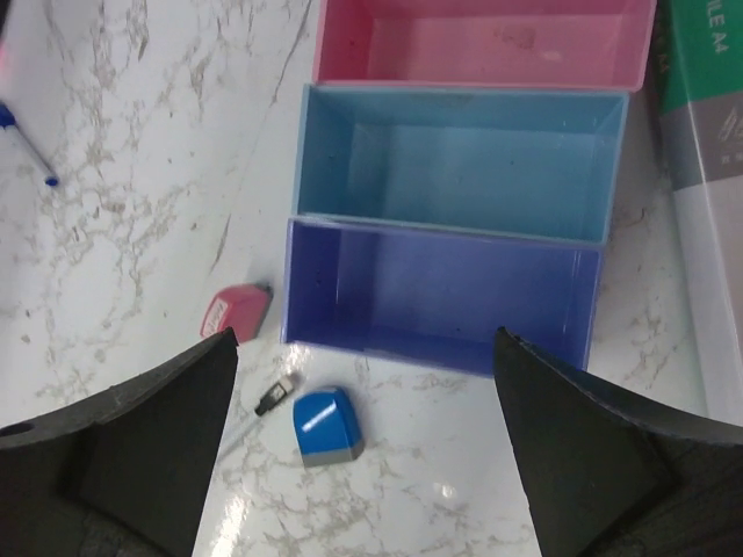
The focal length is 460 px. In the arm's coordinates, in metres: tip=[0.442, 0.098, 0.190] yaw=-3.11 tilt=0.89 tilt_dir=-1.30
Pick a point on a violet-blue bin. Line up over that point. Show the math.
Violet-blue bin: at (441, 284)
Where the gripper would land: (437, 307)
Error right in the picture ≈ 0.003 m
Error up in the picture ≈ 0.015 m
Picture right, in the arm's axes = (cos(yaw), sin(yaw)) = (cos(-3.11), sin(-3.11)) = (-1.000, -0.032)
Picture up, in the arm's axes = (-sin(yaw), cos(yaw)) = (0.032, -1.000)
Move = error right × picture right + error up × picture up = 0.003 × (-1.000, -0.032) + 0.015 × (0.032, -1.000) = (-0.003, -0.015) m
Target = tip + move = (0.442, 0.098) + (-0.003, -0.015) = (0.439, 0.083) m
Distance to move = √((-0.003)² + (-0.015)²) = 0.015 m
Lined up before moving (within 0.02 m)? 0.015 < 0.02, so yes
